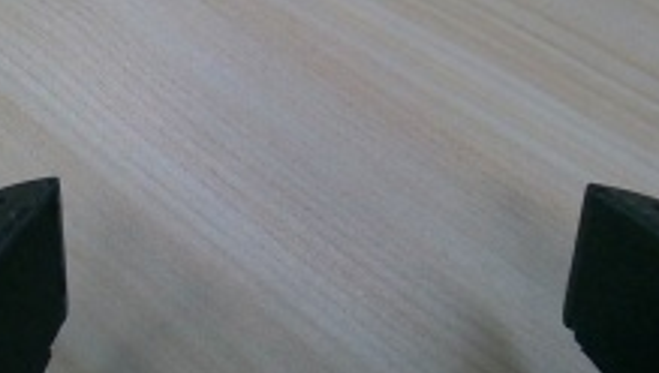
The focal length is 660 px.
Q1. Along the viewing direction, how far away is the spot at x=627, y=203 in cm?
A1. 8.8 centimeters.

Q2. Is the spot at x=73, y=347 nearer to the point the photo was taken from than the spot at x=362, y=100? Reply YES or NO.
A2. YES.

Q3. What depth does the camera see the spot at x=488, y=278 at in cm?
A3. 12.3 centimeters.

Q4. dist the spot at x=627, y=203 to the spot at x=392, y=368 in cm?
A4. 4.7 centimeters.

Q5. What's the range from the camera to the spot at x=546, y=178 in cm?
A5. 13.5 centimeters.

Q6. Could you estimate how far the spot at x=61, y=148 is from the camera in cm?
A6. 12.4 centimeters.

